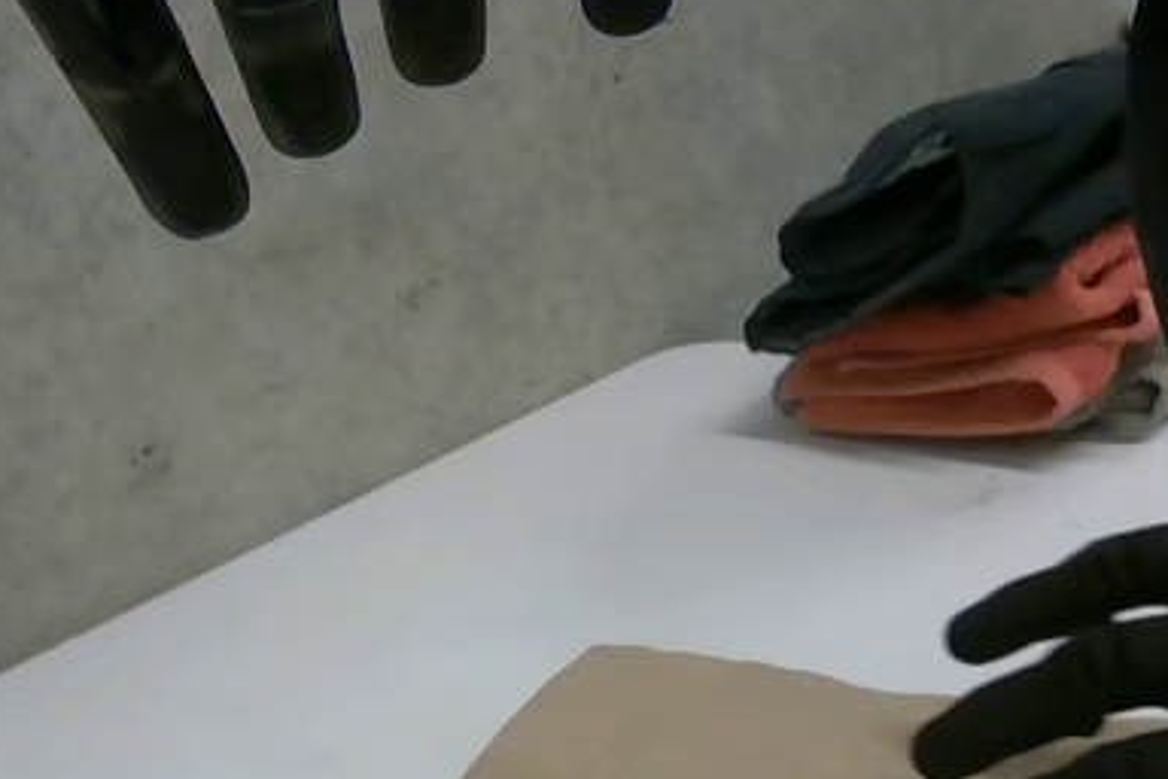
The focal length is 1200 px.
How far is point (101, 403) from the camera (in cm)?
63.3
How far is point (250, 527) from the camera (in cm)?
70.6
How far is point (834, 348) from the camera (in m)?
0.65
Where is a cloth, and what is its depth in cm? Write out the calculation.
Pixel: (971, 196)
Edge pixels: (907, 117), (966, 296)
Apparent span = sqrt((966 - 907)**2 + (296 - 117)**2) = 188 px
True span ~ 8.5 cm
Distance = focal length * true span / apparent span = 1200 * 8.5 / 188 = 54.3 cm
